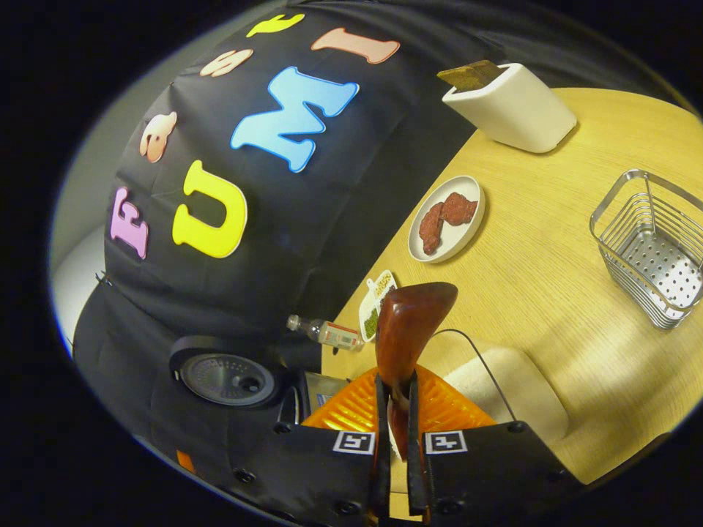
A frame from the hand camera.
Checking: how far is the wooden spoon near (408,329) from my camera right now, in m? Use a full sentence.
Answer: In camera coordinates, the wooden spoon near (408,329) has a depth of 0.090 meters.
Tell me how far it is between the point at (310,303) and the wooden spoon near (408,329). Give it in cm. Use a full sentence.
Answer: Measured in 3D, the distance from the point at (310,303) to the wooden spoon near (408,329) is 81.9 centimeters.
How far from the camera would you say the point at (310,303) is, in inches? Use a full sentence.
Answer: From where the picture was taken, the point at (310,303) is about 34.5 inches away.
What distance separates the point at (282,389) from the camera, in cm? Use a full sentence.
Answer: The point at (282,389) lies at roughly 39.5 centimeters from the camera.
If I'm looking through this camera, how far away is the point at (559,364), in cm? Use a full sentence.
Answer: The camera sees the point at (559,364) at a depth of 14.2 centimeters.
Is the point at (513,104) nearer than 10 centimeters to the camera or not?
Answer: no
